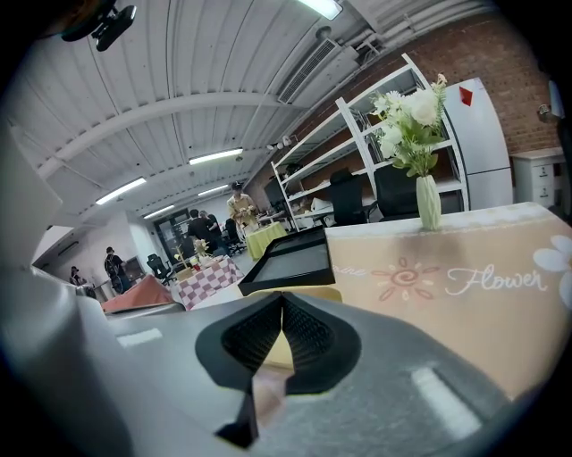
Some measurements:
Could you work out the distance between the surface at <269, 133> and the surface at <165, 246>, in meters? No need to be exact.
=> Approx. 5.7 m.
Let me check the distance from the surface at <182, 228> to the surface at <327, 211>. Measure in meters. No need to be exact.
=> Approx. 5.5 m.
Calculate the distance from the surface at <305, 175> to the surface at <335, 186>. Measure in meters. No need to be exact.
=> Approx. 1.4 m.
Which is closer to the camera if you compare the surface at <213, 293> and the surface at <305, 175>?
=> The surface at <213, 293>.
